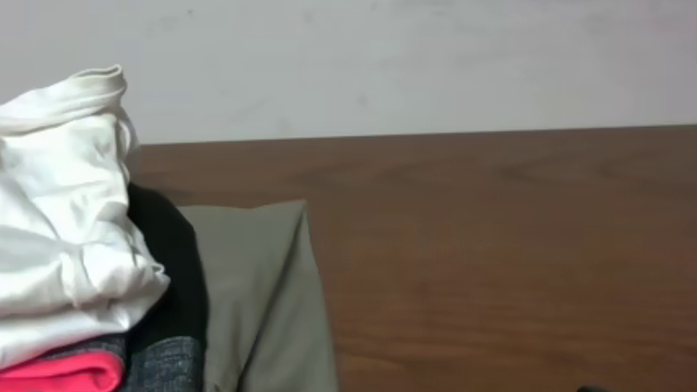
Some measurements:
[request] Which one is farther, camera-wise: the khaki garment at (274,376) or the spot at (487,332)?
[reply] The spot at (487,332) lies farther out.
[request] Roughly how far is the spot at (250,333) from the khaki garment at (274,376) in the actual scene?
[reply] approx 2.9cm
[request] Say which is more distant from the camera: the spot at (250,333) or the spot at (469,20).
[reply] Probably the spot at (469,20).
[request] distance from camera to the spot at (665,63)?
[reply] Around 59.8cm.
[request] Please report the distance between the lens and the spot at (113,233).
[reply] The depth is 23.6cm.
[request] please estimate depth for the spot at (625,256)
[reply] Roughly 41.5cm from the viewpoint.
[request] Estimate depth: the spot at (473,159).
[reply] Looks like 56.1cm.
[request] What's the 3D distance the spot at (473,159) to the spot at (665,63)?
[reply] Around 23.4cm, point to point.
